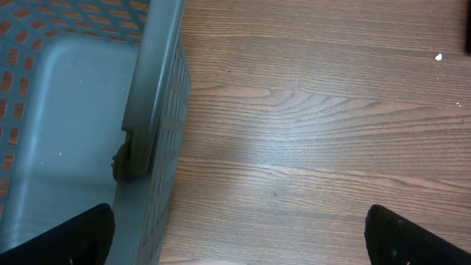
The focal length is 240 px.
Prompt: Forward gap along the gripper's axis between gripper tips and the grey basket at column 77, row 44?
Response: 33.8 cm.

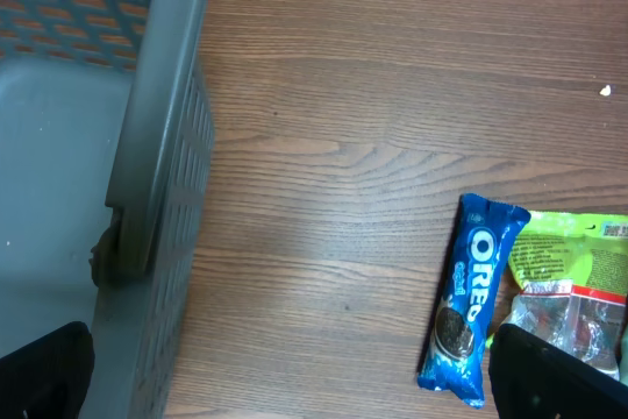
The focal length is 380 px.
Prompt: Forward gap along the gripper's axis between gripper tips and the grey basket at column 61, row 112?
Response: 31.6 cm.

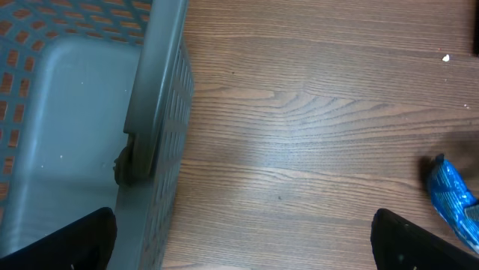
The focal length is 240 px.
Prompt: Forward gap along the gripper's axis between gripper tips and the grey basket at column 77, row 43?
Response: 33.8 cm.

